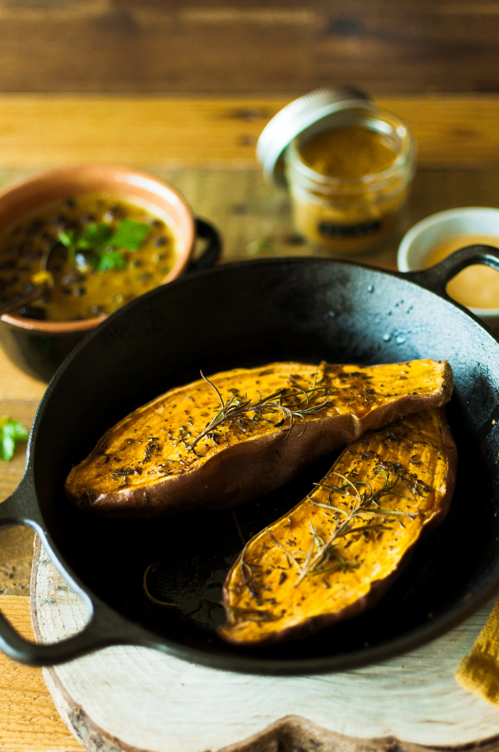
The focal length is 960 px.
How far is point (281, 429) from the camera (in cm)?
40.6
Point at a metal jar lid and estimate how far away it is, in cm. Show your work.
Location: (300, 122)
Edge pixels: (259, 159), (349, 88)
Apparent size = sqrt((349 - 259)^2 + (159 - 88)^2) = 115 px
True size: about 6.8 cm
Depth = focal length * true size / apparent size = 960 * 6.8 / 115 = 56.8 cm
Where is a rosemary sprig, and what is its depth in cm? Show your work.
Location: (262, 408)
Edge pixels: (187, 446), (328, 398)
Apparent size = sqrt((328 - 187)^2 + (446 - 398)^2) = 149 px
True size: about 6.5 cm
Depth = focal length * true size / apparent size = 960 * 6.5 / 149 = 41.9 cm
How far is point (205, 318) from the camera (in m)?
0.471
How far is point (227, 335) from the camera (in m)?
0.477
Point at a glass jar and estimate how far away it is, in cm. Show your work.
Location: (353, 196)
Edge pixels: (321, 244), (389, 113)
Apparent size = sqrt((389 - 321)^2 + (244 - 113)^2) = 148 px
True size: about 8.6 cm
Depth = focal length * true size / apparent size = 960 * 8.6 / 148 = 55.8 cm
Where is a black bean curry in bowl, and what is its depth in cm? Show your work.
Location: (84, 257)
Edge pixels: (0, 274), (174, 239)
Apparent size = sqrt((174 - 0)^2 + (274 - 239)^2) = 177 px
True size: about 10.0 cm
Depth = focal length * true size / apparent size = 960 * 10.0 / 177 = 54.2 cm
